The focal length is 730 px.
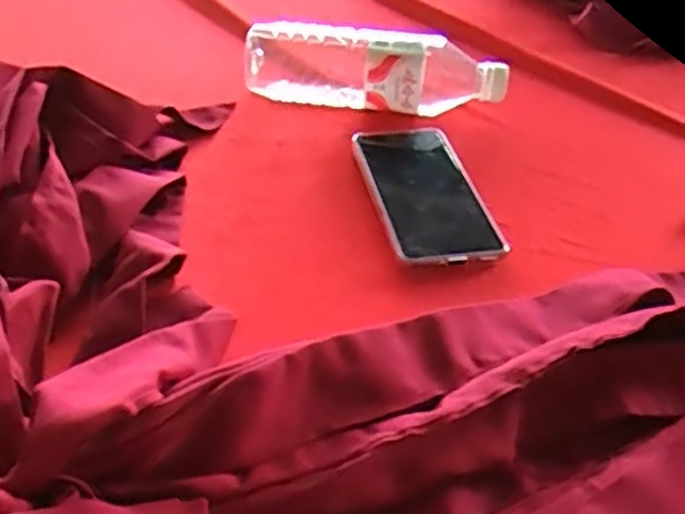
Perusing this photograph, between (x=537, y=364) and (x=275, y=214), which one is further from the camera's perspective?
(x=275, y=214)

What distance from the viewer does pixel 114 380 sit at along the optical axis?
30.6 centimetres

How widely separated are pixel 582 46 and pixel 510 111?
241mm

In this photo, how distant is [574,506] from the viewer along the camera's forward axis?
1.022ft

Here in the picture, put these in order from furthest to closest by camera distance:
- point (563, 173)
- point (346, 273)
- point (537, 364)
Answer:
point (563, 173) → point (346, 273) → point (537, 364)

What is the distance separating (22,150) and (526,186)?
359 millimetres

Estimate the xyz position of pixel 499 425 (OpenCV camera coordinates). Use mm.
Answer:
(76, 81, 354)

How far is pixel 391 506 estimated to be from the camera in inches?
12.67

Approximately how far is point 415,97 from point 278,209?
0.183 meters

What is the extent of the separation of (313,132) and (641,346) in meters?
0.330

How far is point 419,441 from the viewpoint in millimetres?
329

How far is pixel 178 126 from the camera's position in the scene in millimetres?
599

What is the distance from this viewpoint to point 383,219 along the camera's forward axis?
0.511 meters

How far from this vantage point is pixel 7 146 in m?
0.436

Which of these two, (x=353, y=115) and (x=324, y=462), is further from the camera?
(x=353, y=115)

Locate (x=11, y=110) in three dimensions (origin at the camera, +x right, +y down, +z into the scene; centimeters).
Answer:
(-20.2, -8.9, 44.7)

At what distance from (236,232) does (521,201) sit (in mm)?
215

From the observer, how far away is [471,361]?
0.381 metres

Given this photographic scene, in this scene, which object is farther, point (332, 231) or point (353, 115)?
point (353, 115)

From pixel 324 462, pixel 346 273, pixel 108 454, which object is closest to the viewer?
pixel 108 454

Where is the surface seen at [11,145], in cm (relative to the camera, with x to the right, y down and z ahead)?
(-19.8, -6.7, 43.9)

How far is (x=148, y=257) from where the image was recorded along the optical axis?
429 millimetres

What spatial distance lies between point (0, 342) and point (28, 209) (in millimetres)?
142
